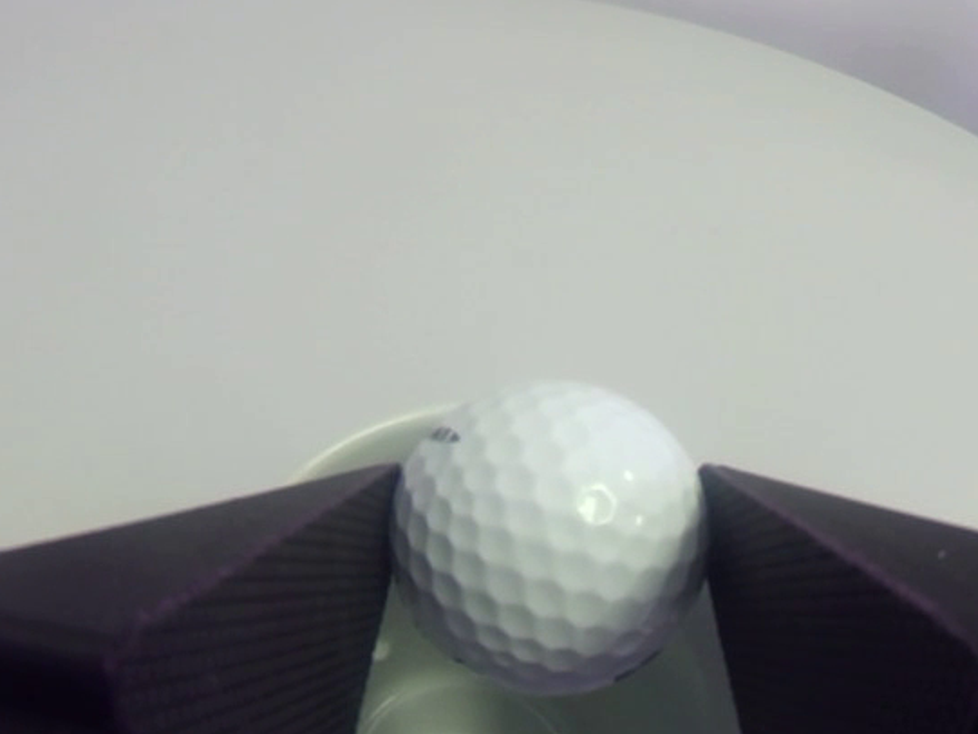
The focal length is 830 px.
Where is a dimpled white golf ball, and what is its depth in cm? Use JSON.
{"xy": [546, 521], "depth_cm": 11.6}
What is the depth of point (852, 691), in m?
0.072
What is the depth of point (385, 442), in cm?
15.6
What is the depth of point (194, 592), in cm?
6.4
